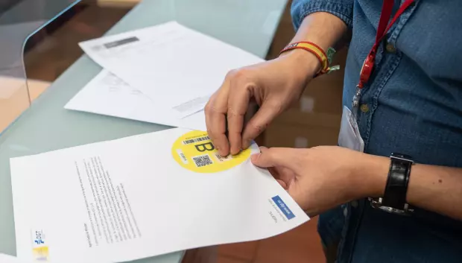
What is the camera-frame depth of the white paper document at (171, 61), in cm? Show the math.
Edge pixels: (80, 42), (262, 61)
Physical size parallel to the image plane ≈ 33.3 cm
Size in pixels = √((262 − 80)² + (61 − 42)²) = 183 px
Focal length ≈ 470 px
Distance from the camera = focal length × physical size / size in pixels = 470 × 33.3 / 183 = 85.5 cm
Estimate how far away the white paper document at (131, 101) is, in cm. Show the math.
Edge pixels: (66, 103), (205, 126)
Physical size parallel to the image plane ≈ 21.7 cm
Size in pixels = √((205 − 66)² + (126 − 103)²) = 141 px
Distance from the camera = focal length × physical size / size in pixels = 470 × 21.7 / 141 = 72.3 cm
